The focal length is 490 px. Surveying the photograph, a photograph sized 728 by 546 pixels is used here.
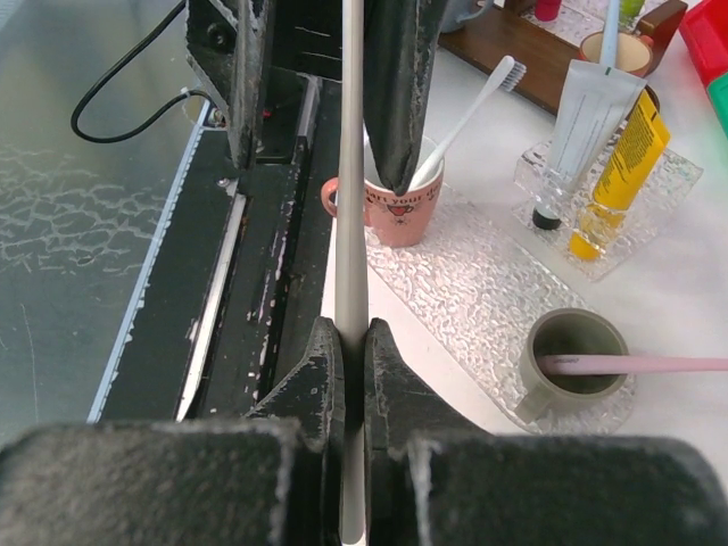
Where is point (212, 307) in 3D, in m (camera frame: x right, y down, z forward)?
(-0.130, 0.030, 0.420)

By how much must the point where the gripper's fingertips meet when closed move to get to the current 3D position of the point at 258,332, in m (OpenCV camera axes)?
(-0.085, 0.033, 0.258)

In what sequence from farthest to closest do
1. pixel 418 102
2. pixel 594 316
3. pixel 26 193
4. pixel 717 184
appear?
pixel 26 193, pixel 717 184, pixel 594 316, pixel 418 102

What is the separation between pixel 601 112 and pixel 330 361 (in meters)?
0.318

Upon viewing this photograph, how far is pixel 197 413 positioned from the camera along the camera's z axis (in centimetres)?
37.6

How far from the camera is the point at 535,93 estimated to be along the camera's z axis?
514mm

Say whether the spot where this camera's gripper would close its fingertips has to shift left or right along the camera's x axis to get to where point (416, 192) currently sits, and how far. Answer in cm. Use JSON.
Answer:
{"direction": "right", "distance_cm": 4.2}

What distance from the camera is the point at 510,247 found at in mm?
441

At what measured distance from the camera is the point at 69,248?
46.2 centimetres

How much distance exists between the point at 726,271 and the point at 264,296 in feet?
1.307

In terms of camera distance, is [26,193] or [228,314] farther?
[26,193]

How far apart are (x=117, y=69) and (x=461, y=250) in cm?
49.1

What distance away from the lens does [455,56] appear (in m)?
0.594

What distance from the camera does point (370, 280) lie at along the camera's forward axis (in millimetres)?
431

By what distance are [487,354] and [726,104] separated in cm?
35.4

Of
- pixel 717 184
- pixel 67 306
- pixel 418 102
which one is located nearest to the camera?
pixel 418 102

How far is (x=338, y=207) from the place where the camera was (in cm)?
13.4

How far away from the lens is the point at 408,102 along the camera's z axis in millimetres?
129

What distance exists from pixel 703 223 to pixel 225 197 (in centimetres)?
45.1

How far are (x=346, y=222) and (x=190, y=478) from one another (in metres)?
0.104

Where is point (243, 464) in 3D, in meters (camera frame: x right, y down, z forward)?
(-0.008, 0.013, 0.032)

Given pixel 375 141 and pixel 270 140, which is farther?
pixel 270 140

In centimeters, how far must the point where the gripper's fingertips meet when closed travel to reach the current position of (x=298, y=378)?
5.3

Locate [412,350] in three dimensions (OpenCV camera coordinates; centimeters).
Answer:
(3.9, 6.2, 39.4)

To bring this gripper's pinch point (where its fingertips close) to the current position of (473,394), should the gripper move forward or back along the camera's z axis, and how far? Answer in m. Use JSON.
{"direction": "forward", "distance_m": 0.223}

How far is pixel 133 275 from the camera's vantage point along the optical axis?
1.446 ft

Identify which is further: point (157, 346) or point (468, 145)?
point (468, 145)
